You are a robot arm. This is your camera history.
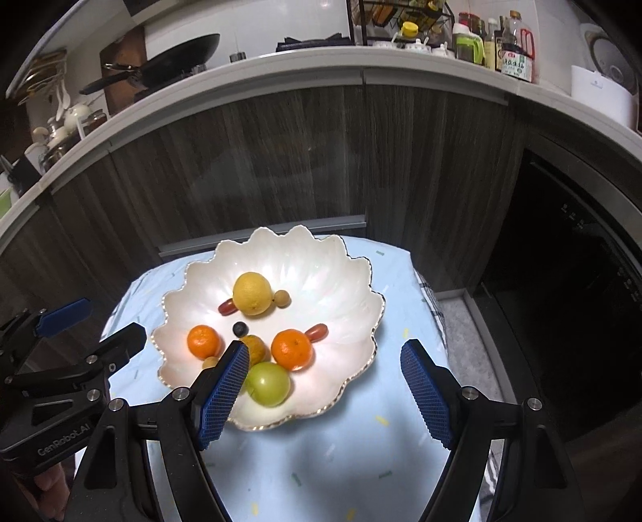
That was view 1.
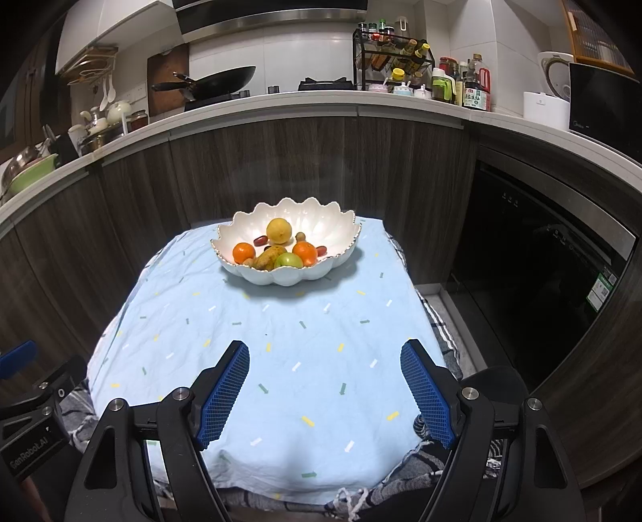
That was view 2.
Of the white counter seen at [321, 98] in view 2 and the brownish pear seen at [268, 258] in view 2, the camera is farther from the white counter.
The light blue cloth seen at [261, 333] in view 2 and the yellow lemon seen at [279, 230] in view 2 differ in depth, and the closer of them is the light blue cloth.
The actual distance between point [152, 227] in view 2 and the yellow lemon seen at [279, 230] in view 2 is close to 63 centimetres.
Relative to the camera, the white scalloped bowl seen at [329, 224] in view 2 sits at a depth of 53 centimetres.
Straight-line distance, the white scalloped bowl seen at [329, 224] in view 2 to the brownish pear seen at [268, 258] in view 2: 18 centimetres.
